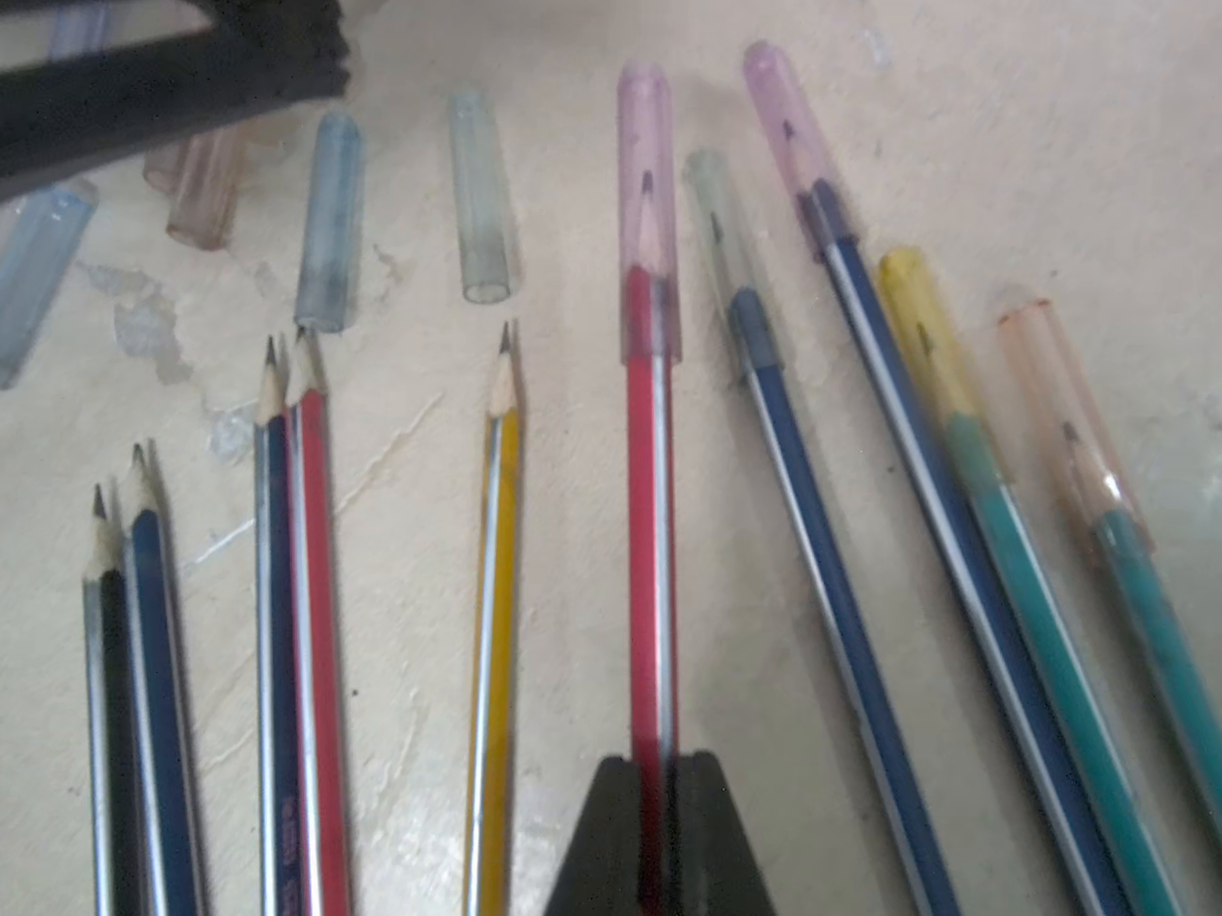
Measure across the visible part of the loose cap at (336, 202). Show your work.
True size ~ 5.4 cm
Edges: (321, 333), (347, 110)
Size in pixels = sqrt((347 - 321)**2 + (333 - 110)**2) = 225 px
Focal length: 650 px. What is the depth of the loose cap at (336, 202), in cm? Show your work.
Depth = focal length * true size / size in pixels = 650 * 5.4 / 225 = 15.6 cm
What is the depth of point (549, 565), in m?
0.133
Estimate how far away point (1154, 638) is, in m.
0.113
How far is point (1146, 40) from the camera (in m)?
0.140
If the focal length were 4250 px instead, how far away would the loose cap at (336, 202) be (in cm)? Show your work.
Depth = focal length * true size / size in pixels = 4250 * 5.4 / 225 = 102.0 cm
